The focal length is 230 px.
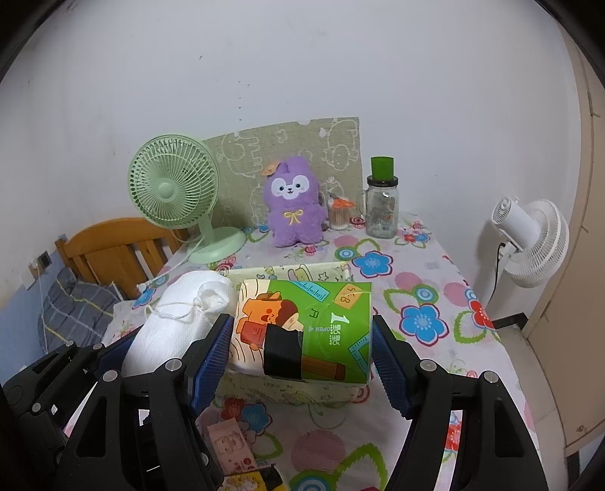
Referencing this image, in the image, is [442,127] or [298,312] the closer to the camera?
[298,312]

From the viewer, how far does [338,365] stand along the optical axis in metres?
0.09

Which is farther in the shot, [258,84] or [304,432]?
[258,84]

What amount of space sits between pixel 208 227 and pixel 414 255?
0.50 m

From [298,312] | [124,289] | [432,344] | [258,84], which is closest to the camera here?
[298,312]

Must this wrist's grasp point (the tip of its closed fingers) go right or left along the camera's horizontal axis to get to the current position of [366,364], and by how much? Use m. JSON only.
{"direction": "right", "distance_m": 0.027}

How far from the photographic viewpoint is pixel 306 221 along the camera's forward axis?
1.721ft

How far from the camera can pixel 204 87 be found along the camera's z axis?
459mm

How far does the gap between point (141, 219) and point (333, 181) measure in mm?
636

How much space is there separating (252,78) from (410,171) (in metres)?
0.49

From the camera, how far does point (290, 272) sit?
0.31m

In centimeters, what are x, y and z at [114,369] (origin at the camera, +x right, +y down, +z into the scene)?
(-7.4, 4.4, 6.2)

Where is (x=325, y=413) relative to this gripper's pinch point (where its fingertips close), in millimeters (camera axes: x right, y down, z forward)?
(28, 141, 96)

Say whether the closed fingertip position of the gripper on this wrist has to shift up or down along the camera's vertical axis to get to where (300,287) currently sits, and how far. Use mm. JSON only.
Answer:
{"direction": "up", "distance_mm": 22}

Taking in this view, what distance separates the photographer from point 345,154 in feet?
1.83

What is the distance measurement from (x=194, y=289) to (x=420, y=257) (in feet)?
1.49

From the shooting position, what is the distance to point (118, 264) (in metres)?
0.77

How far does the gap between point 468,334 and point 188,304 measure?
35.9 centimetres

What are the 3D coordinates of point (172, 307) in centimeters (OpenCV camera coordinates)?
(-7.0, 2.7, 11.1)

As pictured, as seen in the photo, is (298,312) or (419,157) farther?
(419,157)

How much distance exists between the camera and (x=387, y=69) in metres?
0.41

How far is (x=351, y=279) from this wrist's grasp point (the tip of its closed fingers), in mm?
158

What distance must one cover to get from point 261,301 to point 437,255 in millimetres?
454

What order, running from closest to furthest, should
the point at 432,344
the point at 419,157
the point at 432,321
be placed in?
the point at 432,344, the point at 432,321, the point at 419,157

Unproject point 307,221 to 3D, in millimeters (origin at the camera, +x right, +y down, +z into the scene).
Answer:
(16, -86, 525)

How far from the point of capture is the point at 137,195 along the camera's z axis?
0.41 metres

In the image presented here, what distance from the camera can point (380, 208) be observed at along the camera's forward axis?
1.597 feet
